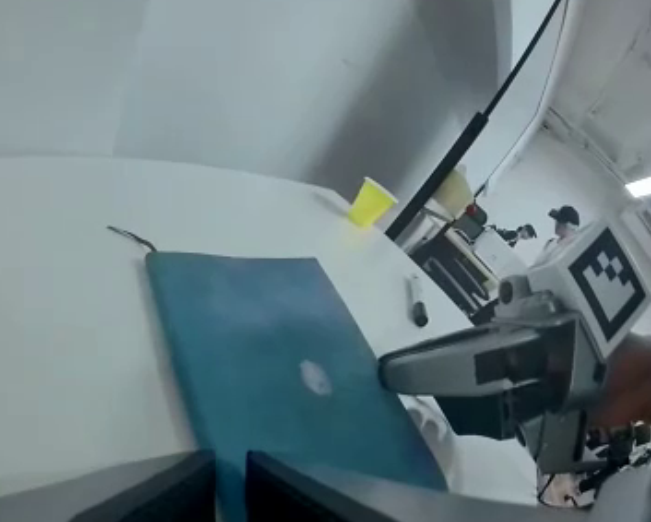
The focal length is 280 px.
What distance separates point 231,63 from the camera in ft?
1.503

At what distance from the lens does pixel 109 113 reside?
215mm

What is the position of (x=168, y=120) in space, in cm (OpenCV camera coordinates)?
(-25.8, -26.7, 43.4)

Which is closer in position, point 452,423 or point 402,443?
point 402,443

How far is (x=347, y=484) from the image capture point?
0.231 feet

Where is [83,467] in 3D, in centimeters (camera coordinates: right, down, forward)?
(-8.8, 7.9, 6.0)

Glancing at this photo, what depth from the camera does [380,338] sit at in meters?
0.283

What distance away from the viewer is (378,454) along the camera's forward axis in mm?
150

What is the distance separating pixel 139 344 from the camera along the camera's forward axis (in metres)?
0.118

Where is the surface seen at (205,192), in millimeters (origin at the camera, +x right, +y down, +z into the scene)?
(-131, -83, 300)

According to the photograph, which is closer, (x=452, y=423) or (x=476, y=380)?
(x=476, y=380)

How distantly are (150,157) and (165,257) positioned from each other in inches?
15.99

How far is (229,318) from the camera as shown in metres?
0.151

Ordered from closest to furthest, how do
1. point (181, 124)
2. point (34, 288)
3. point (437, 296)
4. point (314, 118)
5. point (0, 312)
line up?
point (0, 312) < point (34, 288) < point (181, 124) < point (437, 296) < point (314, 118)

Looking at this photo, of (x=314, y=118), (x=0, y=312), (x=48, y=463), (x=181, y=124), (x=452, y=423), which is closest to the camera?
(x=48, y=463)

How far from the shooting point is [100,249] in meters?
0.147

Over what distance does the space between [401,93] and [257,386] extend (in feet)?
3.585

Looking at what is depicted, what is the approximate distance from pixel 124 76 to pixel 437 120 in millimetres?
1422

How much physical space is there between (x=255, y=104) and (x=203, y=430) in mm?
630

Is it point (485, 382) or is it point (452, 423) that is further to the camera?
point (452, 423)

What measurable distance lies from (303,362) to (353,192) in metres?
1.121

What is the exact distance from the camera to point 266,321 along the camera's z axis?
0.550 feet

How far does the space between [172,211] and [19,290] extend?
6.15 inches
